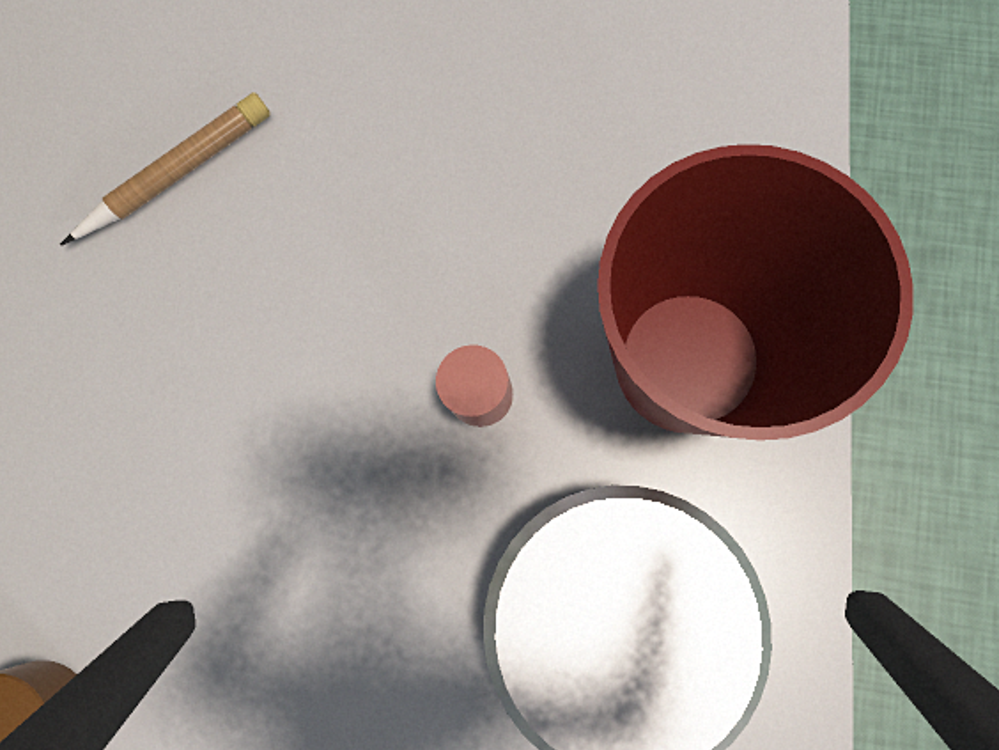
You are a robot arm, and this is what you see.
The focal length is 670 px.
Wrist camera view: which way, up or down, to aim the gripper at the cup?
Up.
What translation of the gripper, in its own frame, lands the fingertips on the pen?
Left by 13.3 cm, up by 8.2 cm, forward by 17.5 cm.
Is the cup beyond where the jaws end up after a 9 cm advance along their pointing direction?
Yes.
